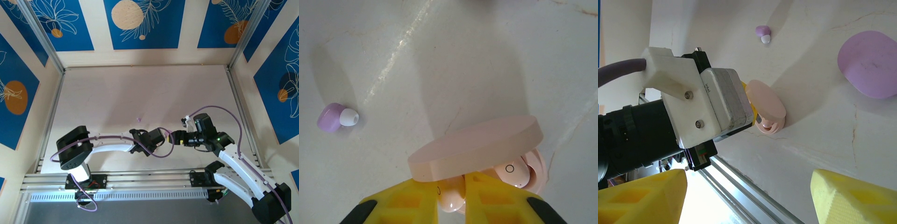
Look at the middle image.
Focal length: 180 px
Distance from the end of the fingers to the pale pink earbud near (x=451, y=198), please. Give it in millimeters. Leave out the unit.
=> 11
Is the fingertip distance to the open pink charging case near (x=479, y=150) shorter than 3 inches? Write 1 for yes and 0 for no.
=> 1
